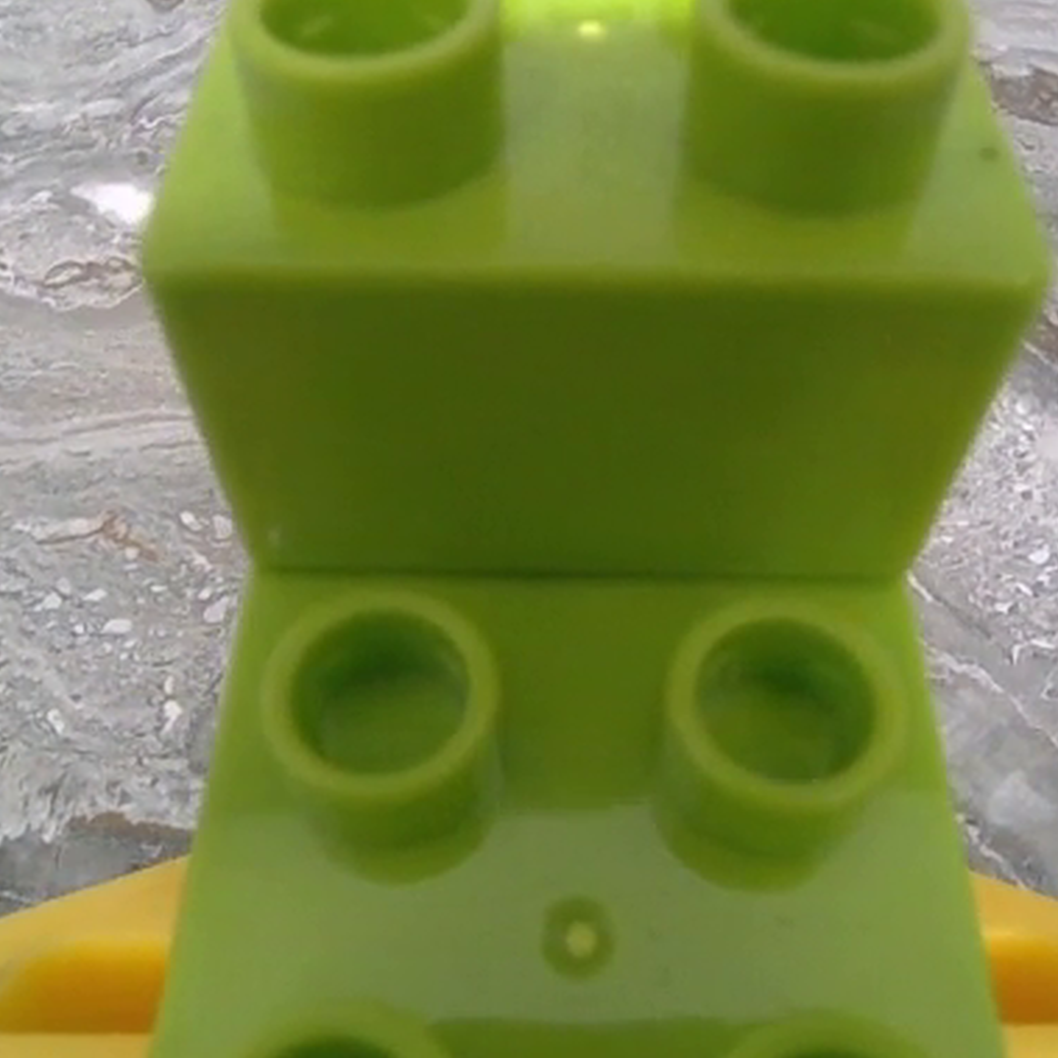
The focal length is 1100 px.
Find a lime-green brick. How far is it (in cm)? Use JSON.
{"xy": [598, 286], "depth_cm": 5.3}
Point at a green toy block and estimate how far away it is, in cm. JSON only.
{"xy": [568, 858], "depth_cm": 6.1}
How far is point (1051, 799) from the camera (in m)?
0.157
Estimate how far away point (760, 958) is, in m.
0.057
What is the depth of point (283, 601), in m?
0.070
